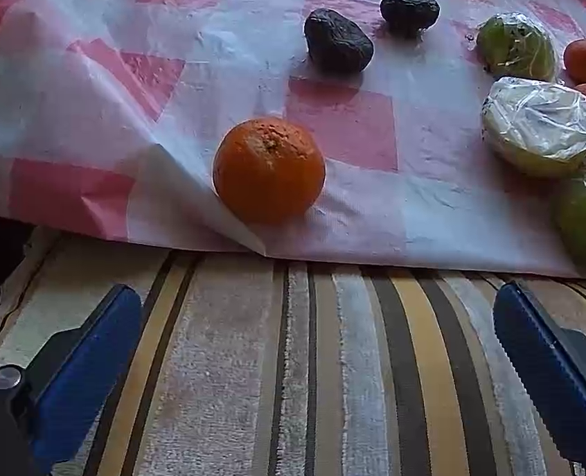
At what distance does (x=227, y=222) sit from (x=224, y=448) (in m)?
0.081

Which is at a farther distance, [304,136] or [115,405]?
[304,136]

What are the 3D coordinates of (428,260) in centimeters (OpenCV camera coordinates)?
(5.4, 1.0, 16.6)

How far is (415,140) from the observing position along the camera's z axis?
203mm

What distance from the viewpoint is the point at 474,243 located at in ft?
0.570

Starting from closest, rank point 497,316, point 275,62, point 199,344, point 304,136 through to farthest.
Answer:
point 497,316, point 199,344, point 304,136, point 275,62

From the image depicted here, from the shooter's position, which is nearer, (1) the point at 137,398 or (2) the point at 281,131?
(1) the point at 137,398

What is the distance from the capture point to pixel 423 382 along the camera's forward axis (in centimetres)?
12.2

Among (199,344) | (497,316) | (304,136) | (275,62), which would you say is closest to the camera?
(497,316)

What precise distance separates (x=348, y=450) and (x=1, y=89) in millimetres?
200

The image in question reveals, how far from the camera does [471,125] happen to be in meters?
0.215

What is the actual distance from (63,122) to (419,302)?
150 mm

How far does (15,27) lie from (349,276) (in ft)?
0.660

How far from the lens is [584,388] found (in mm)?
65

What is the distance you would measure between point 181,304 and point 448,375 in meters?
0.090

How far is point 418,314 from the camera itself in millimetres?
146

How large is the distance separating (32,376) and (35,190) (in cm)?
9.0

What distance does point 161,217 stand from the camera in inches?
5.93

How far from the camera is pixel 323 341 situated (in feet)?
0.446

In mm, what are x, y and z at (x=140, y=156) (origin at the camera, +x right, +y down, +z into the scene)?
(-55, -27, 144)

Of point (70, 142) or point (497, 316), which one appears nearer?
point (497, 316)

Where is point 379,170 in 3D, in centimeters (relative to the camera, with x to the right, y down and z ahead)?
(3.9, -3.0, 18.9)

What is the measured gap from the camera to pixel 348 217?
0.172 metres
